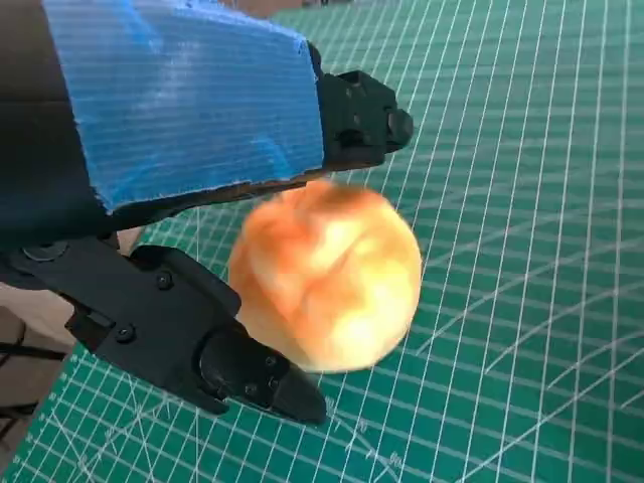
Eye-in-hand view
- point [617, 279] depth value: 15 centimetres
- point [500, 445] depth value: 13 centimetres
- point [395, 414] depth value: 15 centimetres
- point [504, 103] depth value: 20 centimetres
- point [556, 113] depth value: 19 centimetres
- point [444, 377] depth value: 15 centimetres
